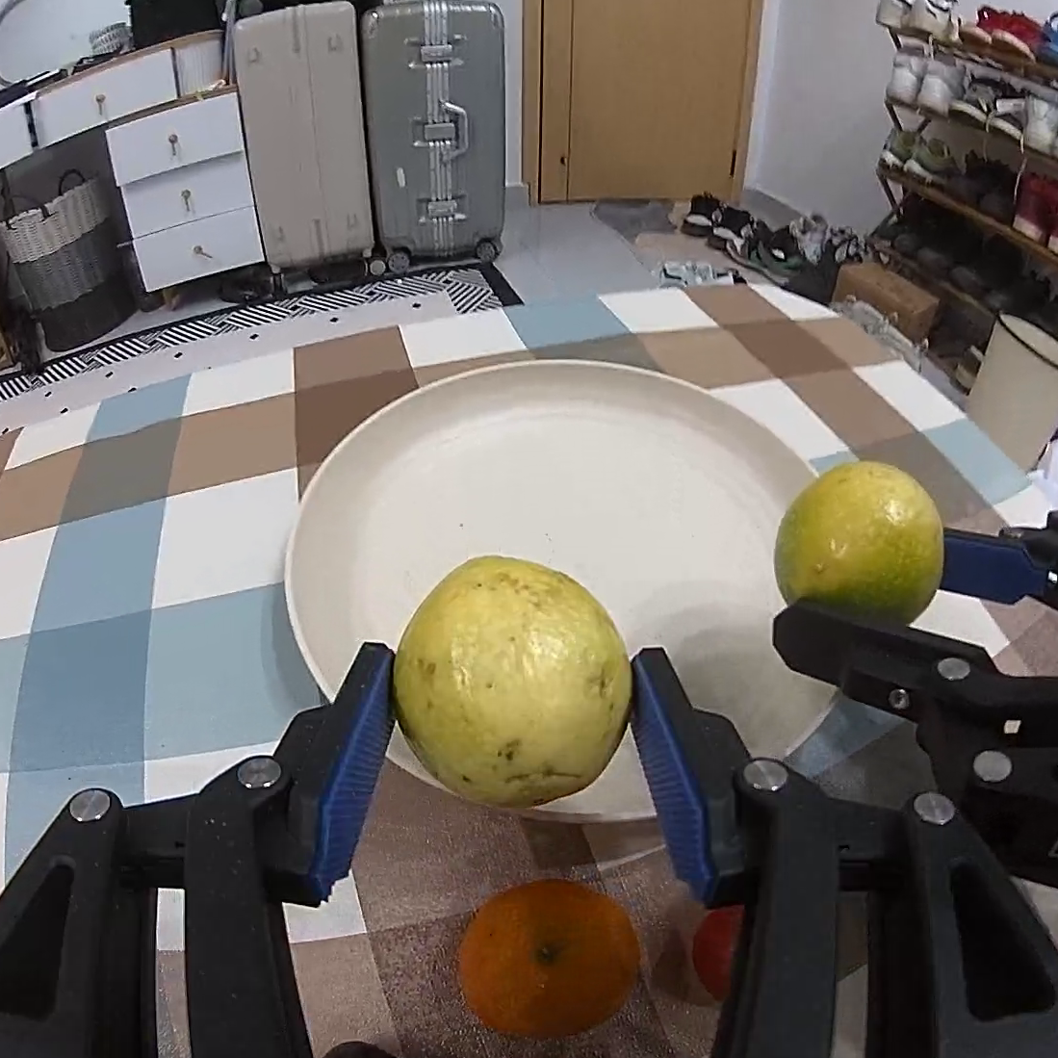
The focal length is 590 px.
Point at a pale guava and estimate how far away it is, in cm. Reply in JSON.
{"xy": [509, 659], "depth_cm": 9.8}
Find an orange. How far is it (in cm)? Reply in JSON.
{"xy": [553, 951], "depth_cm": 9.7}
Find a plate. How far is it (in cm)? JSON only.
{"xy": [622, 477], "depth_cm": 24.2}
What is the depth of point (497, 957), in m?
0.098
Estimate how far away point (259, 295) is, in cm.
139.8
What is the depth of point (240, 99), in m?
1.040
